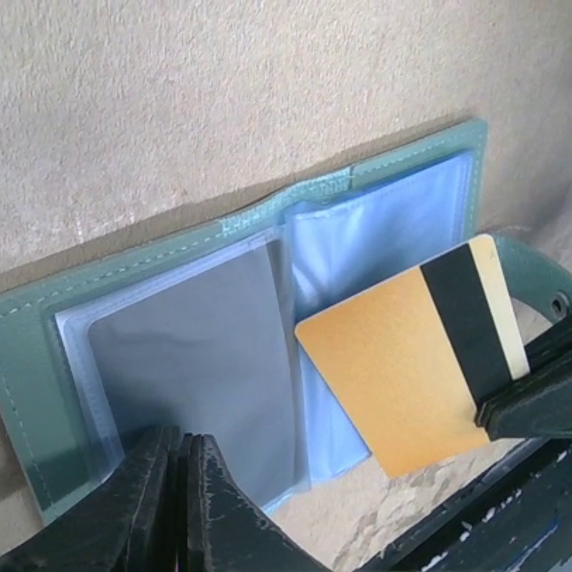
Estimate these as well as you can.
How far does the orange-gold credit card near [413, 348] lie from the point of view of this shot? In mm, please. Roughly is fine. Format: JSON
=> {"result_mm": 173}
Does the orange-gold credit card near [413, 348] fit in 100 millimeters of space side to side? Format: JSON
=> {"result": true}
